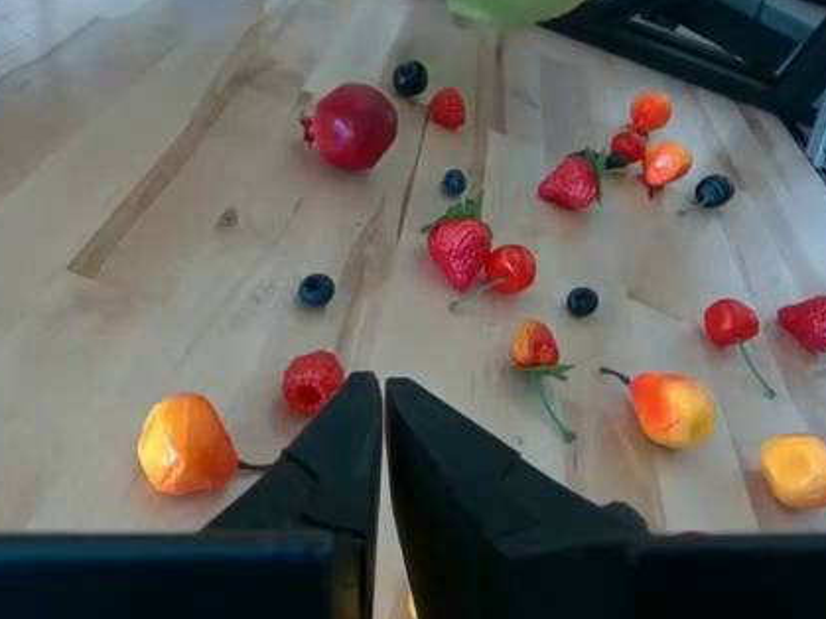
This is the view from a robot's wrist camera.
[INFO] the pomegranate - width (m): 0.048
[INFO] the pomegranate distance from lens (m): 0.360
